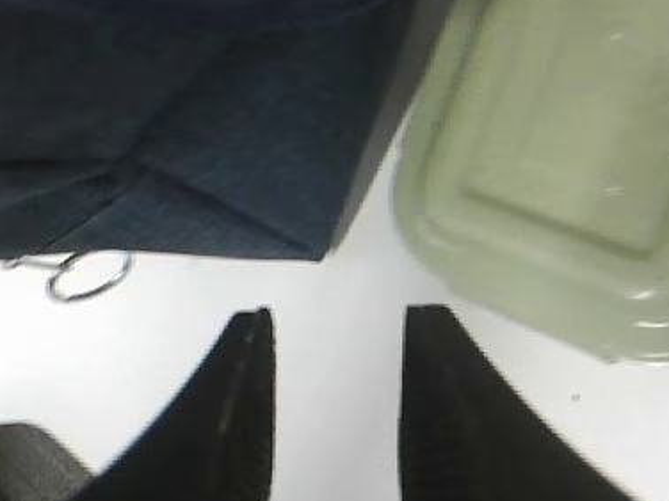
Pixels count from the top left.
Tell me the distance from the viewpoint to pixel <509, 418>. No need to be exact. Reply in plain English.

0.09 m, roughly.

Check whether the distance from the camera to the box at <641, 93> exceeds 0.09 m. Return a boolean.

true

How far away from the viewer does pixel <652, 425> sit? No need to be exact. Reply in plain English.

About 0.26 m.

Which is closest to the camera between pixel <628, 238> and pixel <274, 174>? Reply in plain English.

The closer one is pixel <628, 238>.

Depth difference? pixel <374, 338> vs. pixel <531, 308>. No need to be exact. Reply in plain English.

It's 0.10 m farther away.

What is the true 3D distance from pixel <374, 338> to the box at <641, 93>? No need to be exact. Reply in plain English.

approx 0.14 m

I want to know how far pixel <636, 217> is from the camera. No need to be exact. Reply in plain English.

0.20 m, roughly.

